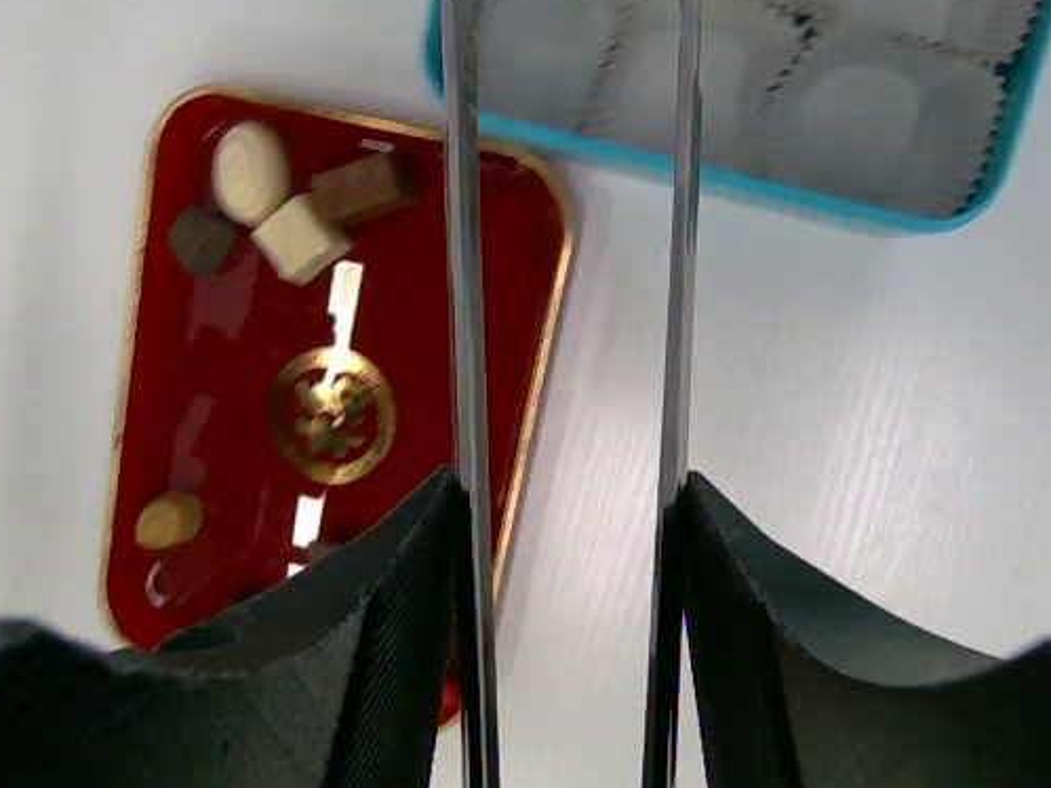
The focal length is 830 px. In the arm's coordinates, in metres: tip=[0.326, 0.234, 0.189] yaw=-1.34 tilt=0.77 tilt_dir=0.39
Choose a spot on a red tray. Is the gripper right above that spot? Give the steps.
Red tray: pixel (224, 346)
Where the gripper would land: (646, 384)
Gap right in the image ≈ -0.175 m
Gap up in the image ≈ 0.012 m
Image right, in the arm's axes = (cos(yaw), sin(yaw)) = (cos(-1.34), sin(-1.34)) = (0.229, -0.973)
Image up, in the arm's axes = (-sin(yaw), cos(yaw)) = (0.973, 0.229)
Move = gap right · image right + gap up · image up = -0.175 · (0.229, -0.973) + 0.012 · (0.973, 0.229) = (-0.028, 0.173) m
New position = tip + move = (0.326, 0.234) + (-0.028, 0.173) = (0.298, 0.407) m
Distance to move = √((-0.028)² + 0.173²) = 0.175 m
Lined up (within 0.02 m)? 0.175 ≥ 0.02, so no
